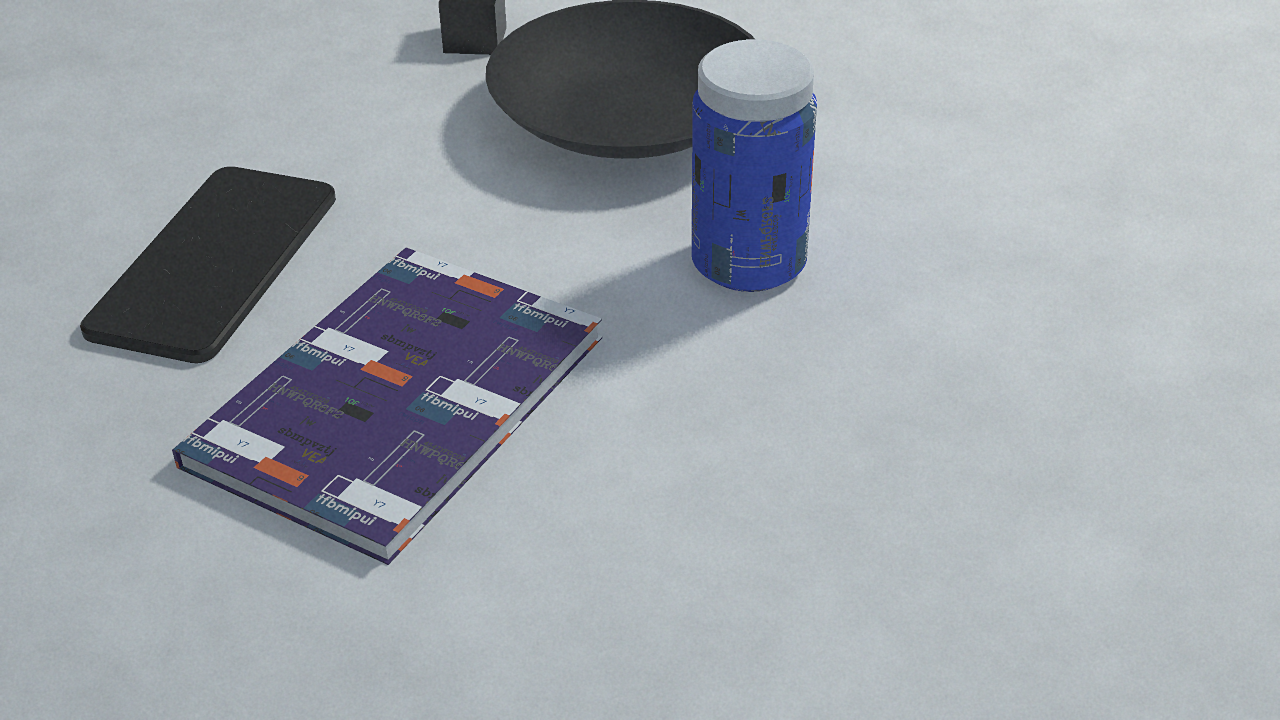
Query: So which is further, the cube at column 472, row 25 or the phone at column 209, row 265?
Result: the cube
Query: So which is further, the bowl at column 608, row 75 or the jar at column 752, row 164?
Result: the bowl
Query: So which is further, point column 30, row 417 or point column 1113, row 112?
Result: point column 1113, row 112
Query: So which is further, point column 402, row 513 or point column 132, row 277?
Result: point column 132, row 277
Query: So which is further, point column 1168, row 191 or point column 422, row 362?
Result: point column 1168, row 191
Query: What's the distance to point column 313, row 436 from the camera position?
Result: approximately 0.782 m
